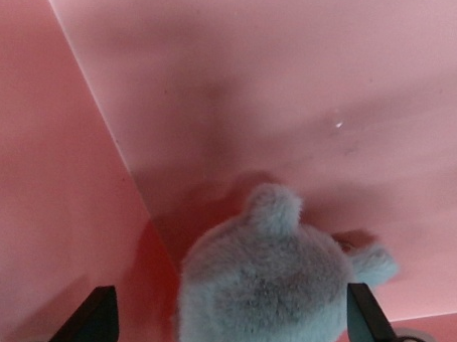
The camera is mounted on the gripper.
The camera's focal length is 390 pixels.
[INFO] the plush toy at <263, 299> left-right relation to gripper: right
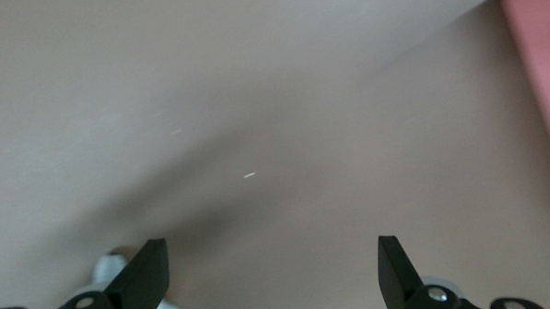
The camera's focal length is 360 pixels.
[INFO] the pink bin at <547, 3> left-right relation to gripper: right
